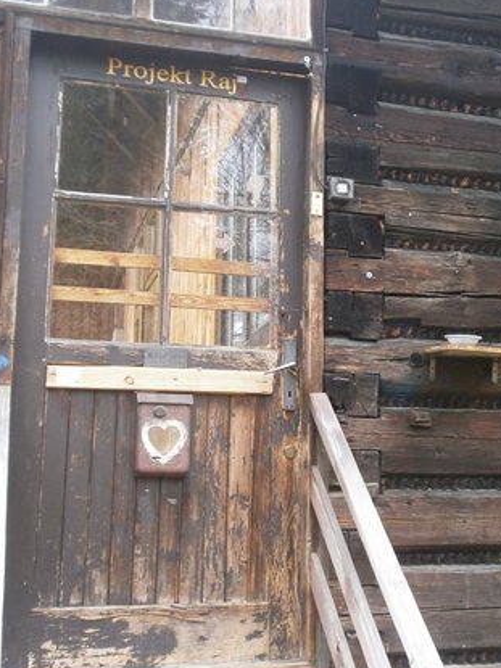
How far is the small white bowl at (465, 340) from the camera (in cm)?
320.7
